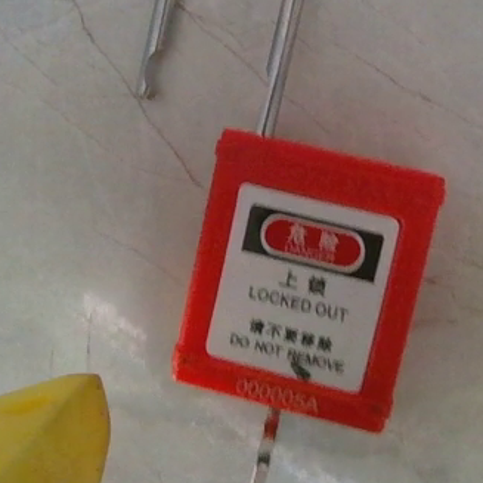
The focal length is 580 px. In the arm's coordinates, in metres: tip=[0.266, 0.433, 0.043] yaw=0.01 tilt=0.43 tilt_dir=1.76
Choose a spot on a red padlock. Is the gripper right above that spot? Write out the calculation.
Red padlock: pixel (315, 242)
Where the gripper would land: (301, 390)
Error right in the picture: about 0.003 m
Error up in the picture: about 0.025 m
Picture right, in the arm's axes = (cos(yaw), sin(yaw)) = (cos(0.01), sin(0.01)) = (1.000, 0.010)
Picture up, in the arm's axes = (-sin(yaw), cos(yaw)) = (-0.010, 1.000)
Move = error right * picture right + error up * picture up = 0.003 * (1.000, 0.010) + 0.025 * (-0.010, 1.000) = (0.003, 0.025) m
Goal = tip + move = (0.266, 0.433) + (0.003, 0.025) = (0.269, 0.458) m
Distance to move = sqrt(0.003^2 + 0.025^2) = 0.025 m
Lined up (within 0.02 m)? 0.025 >= 0.02, so no
